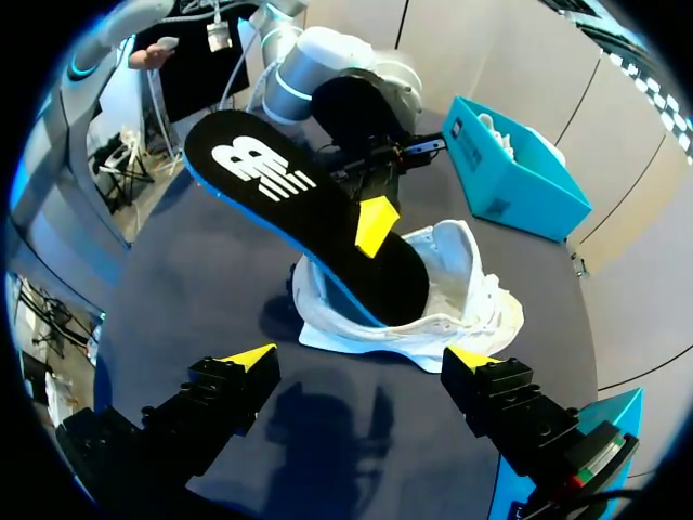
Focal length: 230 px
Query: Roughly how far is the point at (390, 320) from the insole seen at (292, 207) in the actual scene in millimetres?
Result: 109 millimeters
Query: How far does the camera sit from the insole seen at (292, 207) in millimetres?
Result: 108 millimeters
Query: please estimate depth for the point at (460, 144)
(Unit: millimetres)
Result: 451 millimeters
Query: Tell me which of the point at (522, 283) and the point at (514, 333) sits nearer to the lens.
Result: the point at (514, 333)
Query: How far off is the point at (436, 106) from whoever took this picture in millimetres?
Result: 1319 millimeters
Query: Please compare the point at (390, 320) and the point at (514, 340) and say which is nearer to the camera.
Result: the point at (390, 320)
